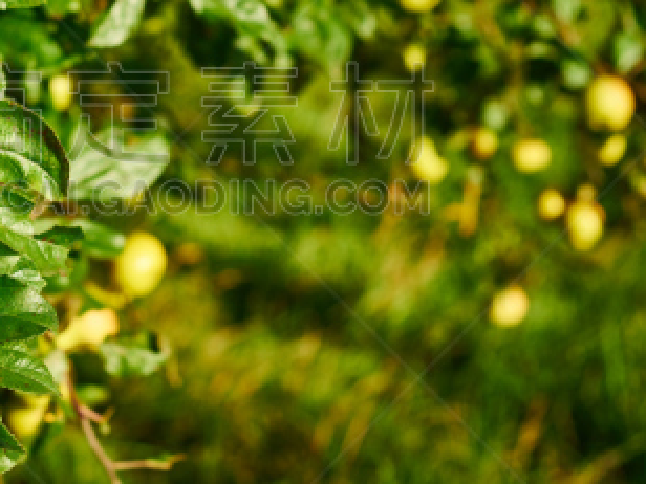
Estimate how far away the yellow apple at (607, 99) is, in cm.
161.6
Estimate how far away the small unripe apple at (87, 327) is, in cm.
116.3
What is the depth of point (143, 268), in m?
1.273
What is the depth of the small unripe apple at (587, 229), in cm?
174.9
